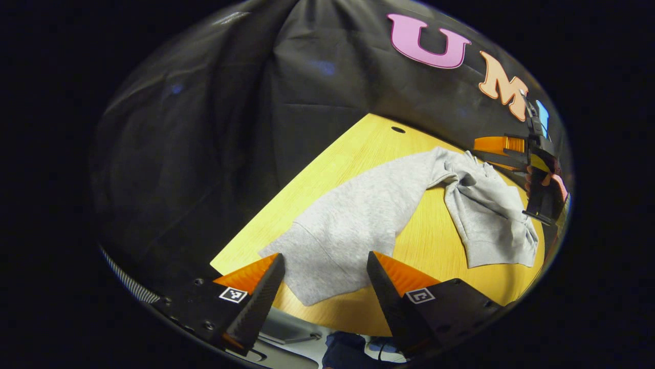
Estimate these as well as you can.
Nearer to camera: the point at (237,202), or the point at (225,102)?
The point at (225,102)
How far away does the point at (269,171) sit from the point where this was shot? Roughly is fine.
Roughly 73 cm
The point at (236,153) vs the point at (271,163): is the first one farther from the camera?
No
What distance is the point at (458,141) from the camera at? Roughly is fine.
Roughly 50 cm
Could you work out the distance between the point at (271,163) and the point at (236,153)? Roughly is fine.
Roughly 25 cm
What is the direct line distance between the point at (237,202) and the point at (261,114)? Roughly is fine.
Roughly 39 cm
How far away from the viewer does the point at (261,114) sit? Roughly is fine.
Roughly 52 cm
